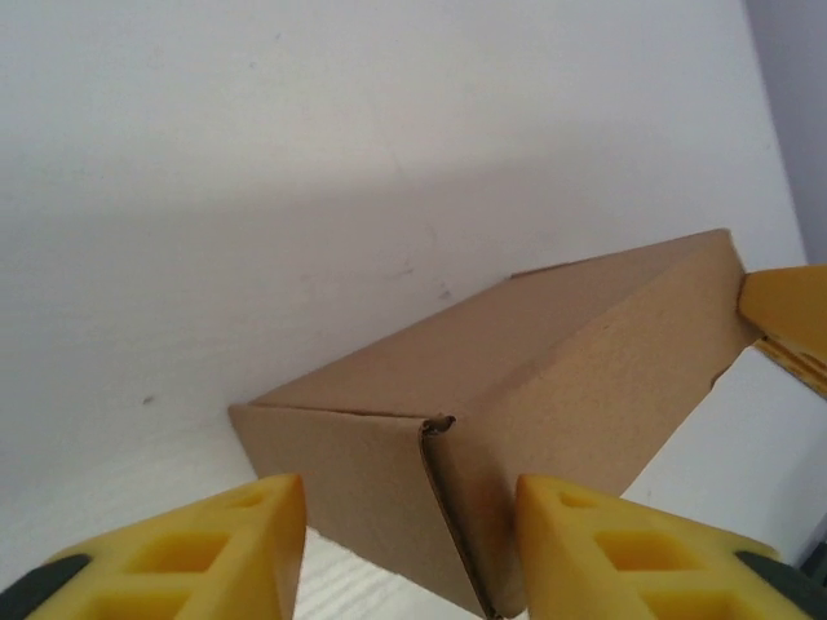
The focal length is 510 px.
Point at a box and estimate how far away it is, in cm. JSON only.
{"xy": [543, 375], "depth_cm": 10.4}
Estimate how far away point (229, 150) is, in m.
0.18
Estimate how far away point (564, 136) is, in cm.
30.0
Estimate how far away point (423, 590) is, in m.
0.20
